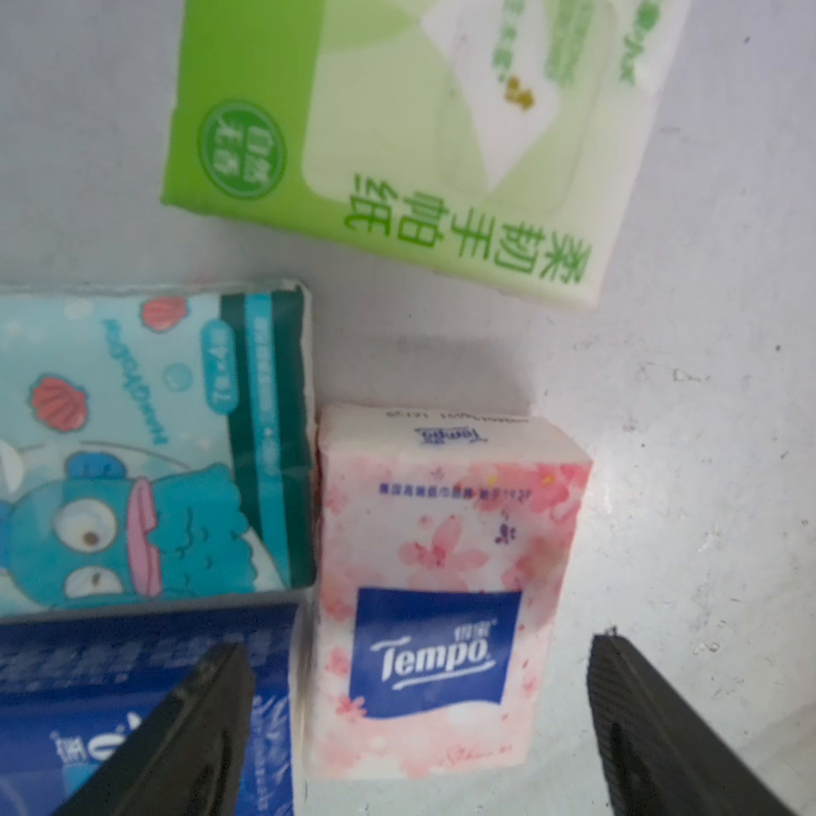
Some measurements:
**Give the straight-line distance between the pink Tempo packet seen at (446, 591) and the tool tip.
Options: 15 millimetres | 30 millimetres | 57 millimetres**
15 millimetres

